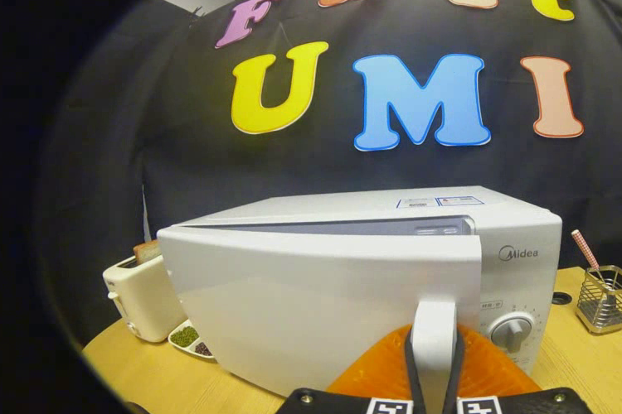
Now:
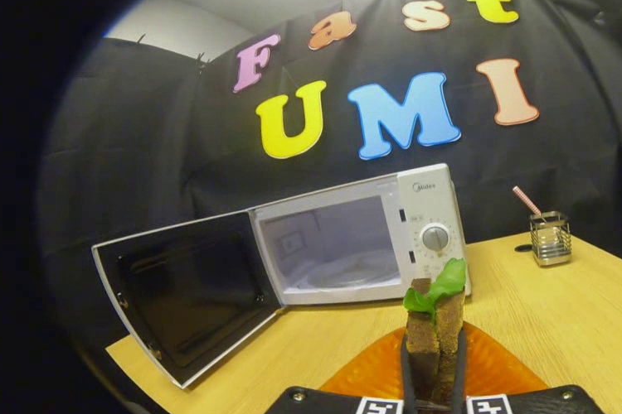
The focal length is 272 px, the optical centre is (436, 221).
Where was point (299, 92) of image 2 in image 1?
[292, 52]
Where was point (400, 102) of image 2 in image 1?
[422, 83]
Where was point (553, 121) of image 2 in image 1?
[598, 142]
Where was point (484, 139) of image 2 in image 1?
[517, 149]
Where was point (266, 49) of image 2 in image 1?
[267, 3]
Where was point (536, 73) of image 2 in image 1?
[587, 83]
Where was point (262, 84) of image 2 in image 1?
[250, 40]
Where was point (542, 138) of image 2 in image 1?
[583, 161]
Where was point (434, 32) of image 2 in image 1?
[477, 11]
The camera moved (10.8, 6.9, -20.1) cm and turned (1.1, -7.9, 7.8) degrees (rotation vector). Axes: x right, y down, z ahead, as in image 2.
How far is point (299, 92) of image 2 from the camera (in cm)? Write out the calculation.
In image 1: (292, 52)
Lens distortion: too large to triangulate
Depth by eye ≈ 80.8 cm
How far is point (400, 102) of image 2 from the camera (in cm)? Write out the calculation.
In image 1: (422, 83)
Lens distortion: too large to triangulate
Depth by eye ≈ 79.9 cm
